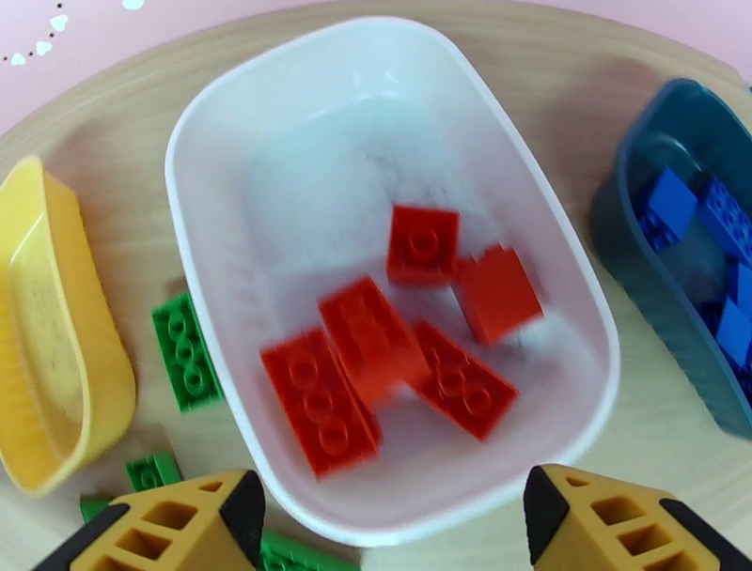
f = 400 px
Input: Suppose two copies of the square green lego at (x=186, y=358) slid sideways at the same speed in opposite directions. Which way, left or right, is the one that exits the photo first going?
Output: left
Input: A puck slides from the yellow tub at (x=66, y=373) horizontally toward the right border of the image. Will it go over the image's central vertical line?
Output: yes
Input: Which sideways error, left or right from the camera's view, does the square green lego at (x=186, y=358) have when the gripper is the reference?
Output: left
